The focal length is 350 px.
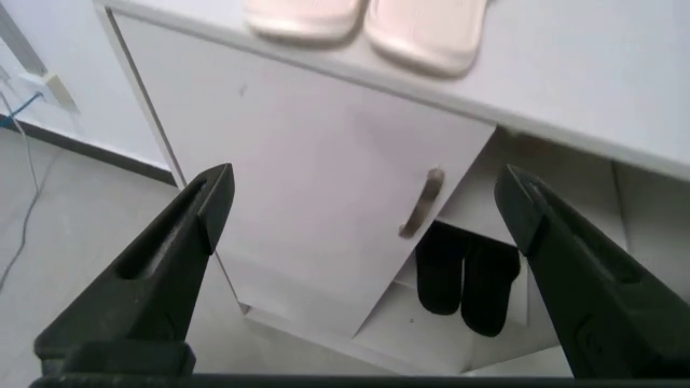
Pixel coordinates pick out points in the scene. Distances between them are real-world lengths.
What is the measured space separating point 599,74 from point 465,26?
0.308 feet

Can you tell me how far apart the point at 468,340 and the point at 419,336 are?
106 millimetres

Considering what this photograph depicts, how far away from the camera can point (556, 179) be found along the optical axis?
47.5cm

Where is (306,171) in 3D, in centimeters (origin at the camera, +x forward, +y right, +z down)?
(32.5, -3.3, -1.8)

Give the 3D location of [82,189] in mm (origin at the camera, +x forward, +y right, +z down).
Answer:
(1056, -780, -7)

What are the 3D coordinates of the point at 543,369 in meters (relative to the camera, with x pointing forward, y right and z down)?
(0.508, 0.292, 0.257)

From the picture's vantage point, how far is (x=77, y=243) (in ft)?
3.20

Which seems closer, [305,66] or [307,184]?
[305,66]

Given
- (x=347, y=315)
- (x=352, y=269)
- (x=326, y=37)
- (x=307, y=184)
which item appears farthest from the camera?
(x=347, y=315)

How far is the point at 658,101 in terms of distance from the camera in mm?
222

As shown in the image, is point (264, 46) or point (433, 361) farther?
point (433, 361)

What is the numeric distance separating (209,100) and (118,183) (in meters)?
0.98

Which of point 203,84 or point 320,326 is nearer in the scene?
point 203,84

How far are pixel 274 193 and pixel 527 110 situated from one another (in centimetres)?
24.8

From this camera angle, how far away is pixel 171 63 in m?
0.26

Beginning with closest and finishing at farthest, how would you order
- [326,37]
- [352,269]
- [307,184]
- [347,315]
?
[326,37] → [307,184] → [352,269] → [347,315]

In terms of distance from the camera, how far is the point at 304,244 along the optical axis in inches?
17.85

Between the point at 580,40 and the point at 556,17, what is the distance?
0.092ft

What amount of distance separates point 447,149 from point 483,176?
0.769 feet

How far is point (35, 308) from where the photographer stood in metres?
0.89

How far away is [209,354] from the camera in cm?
86.8

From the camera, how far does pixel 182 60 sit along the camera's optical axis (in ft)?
0.83

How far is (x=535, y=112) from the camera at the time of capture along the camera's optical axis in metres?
0.21
